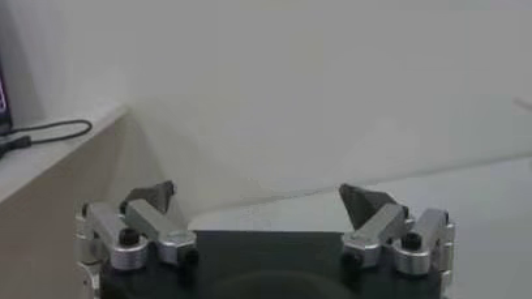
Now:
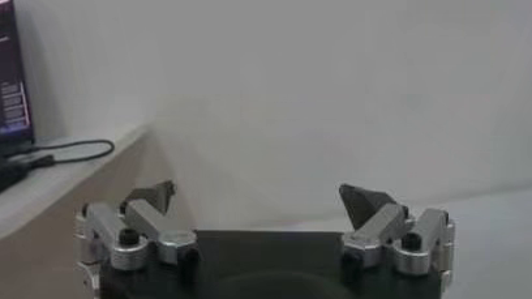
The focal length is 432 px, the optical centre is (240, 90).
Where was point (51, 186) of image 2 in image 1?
[27, 165]
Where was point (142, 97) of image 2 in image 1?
[122, 77]
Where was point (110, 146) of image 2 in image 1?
[87, 126]
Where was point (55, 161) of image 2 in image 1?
[32, 141]
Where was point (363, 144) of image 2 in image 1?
[343, 120]
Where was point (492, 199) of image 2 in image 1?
[470, 171]
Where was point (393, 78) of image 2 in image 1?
[372, 54]
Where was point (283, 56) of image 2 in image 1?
[263, 33]
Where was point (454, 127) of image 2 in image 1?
[433, 101]
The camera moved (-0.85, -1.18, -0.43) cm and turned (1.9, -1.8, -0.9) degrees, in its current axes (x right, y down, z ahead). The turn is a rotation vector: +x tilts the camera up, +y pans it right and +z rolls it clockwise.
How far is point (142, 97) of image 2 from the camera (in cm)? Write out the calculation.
Same point in image 1: (122, 77)
Lens distortion: small
Without the rotation = (122, 77) rotated by (-1.9, 1.8, 0.9) degrees = (137, 90)
Disparity in y = 90 − 97 = -7 px, too small to triangulate
Depth ≈ 70.3 cm
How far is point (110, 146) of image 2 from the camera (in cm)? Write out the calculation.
Same point in image 1: (87, 126)
Lens distortion: small
Without the rotation = (87, 126) rotated by (-1.9, 1.8, 0.9) degrees = (101, 138)
Disparity in x = 101 − 110 = -9 px, too small to triangulate
Depth ≈ 54.8 cm
